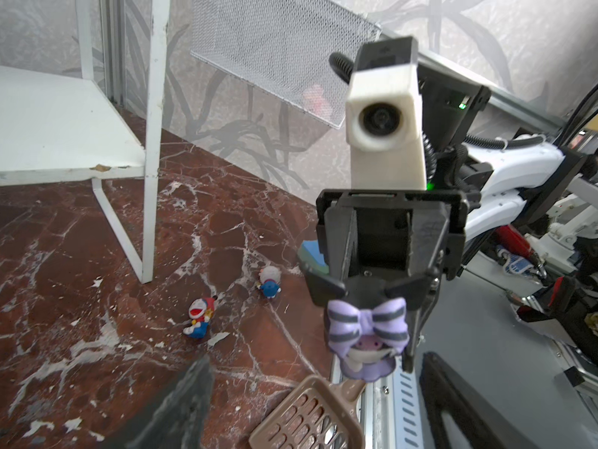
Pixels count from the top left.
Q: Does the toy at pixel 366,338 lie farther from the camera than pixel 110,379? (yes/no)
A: No.
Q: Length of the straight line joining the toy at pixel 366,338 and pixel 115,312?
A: I'd say 0.319 m.
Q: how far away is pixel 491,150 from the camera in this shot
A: About 0.296 m.
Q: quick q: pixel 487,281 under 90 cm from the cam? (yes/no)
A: Yes.
